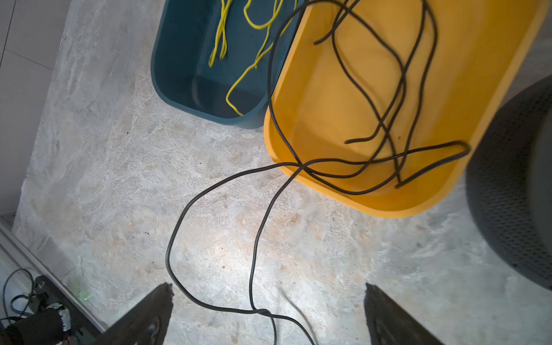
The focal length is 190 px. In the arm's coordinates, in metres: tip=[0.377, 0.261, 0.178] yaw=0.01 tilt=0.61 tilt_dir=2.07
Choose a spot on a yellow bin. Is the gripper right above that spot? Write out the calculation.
Yellow bin: at (487, 30)
Where the gripper would land: (302, 235)
Gap right in the image ≈ 0.179 m
Gap up in the image ≈ 0.195 m
Image right, in the arm's axes = (cos(yaw), sin(yaw)) = (cos(0.01), sin(0.01)) = (1.000, 0.010)
Image up, in the arm's axes = (-sin(yaw), cos(yaw)) = (-0.010, 1.000)
Move = gap right * image right + gap up * image up = 0.179 * (1.000, 0.010) + 0.195 * (-0.010, 1.000) = (0.177, 0.197) m
Target = tip + move = (0.377, 0.261) + (0.177, 0.197) = (0.554, 0.458) m
Length of the move = sqrt(0.177^2 + 0.197^2) = 0.265 m
Lined up (within 0.02 m)? 0.265 >= 0.02, so no
